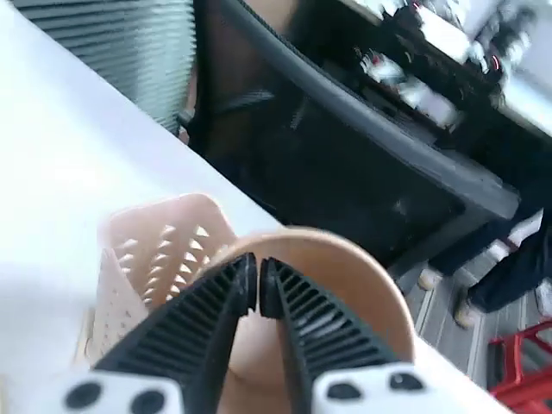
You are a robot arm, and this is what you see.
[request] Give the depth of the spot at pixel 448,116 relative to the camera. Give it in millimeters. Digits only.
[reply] 1179
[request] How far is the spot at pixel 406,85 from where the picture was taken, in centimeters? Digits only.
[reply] 119.3
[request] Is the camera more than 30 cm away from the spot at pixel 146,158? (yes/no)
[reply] Yes.
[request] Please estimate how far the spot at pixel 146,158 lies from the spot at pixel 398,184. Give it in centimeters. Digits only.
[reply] 30.8
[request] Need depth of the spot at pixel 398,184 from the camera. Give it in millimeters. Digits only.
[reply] 450
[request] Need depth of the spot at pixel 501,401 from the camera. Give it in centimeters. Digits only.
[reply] 135.2
